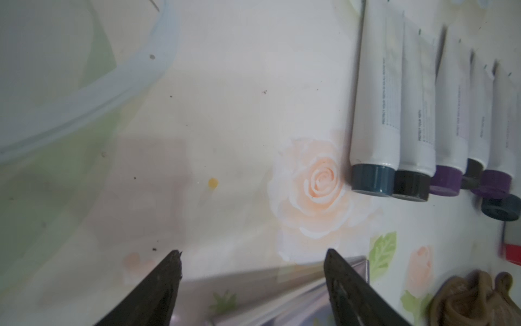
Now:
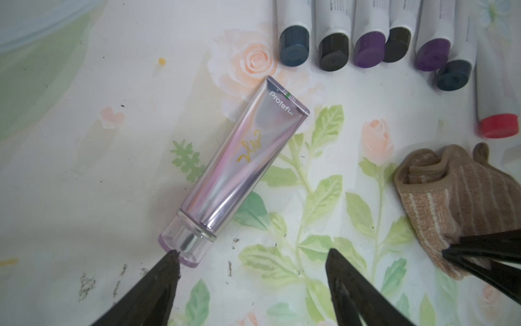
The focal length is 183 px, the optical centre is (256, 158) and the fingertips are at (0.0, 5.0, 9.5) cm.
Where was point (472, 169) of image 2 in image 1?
[502, 314]
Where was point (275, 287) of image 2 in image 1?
out of view
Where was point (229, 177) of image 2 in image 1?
out of view
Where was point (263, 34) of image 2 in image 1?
[333, 145]
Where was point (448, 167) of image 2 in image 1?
[483, 309]
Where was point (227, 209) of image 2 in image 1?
out of view
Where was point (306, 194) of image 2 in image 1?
out of view
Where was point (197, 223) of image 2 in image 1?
out of view
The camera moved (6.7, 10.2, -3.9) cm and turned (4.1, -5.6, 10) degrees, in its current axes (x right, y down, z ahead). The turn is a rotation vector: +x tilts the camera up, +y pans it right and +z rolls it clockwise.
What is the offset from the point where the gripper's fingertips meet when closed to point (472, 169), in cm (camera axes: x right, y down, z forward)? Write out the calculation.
Match in image 1: (502, 314)
Lens distortion: small
Without the rotation = (502, 314) rotated by (-4.1, 5.6, -10) degrees = (613, 309)
Parallax in x = 613 − 472 = 141 px
Pixels from centre = 613 − 256 = 357 px
Depth = (focal length × move right − pixels from centre × move ahead) ÷ parallax = (183 × 6.7 − 357 × (-3.9)) ÷ 141 = (1226.1 − (-1392.3)) ÷ 141 = 2618.4 ÷ 141 = 18.6 cm
Right of the camera ≈ 22.1 cm
Down from the camera ≈ 1.0 cm
From the fingertips = (right, down, depth) − fingertips = (22.1, 1.0, 18.6) − (0.0, 5.0, 9.5) = (22.1, -4.0, 9.1) cm
Is that point where the fingertips would close? no
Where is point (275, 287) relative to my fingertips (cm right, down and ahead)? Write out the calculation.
Match in image 1: out of view, so can't triangulate
Depth by eye ≈ 15.6 cm
Right of the camera ≈ 1.6 cm
Down from the camera ≈ 10.3 cm
From the fingertips = (right, down, depth) − fingertips = (1.6, 10.3, 15.6) − (0.0, 5.0, 9.5) = (1.6, 5.3, 6.1) cm
Is that point where the fingertips would close? no
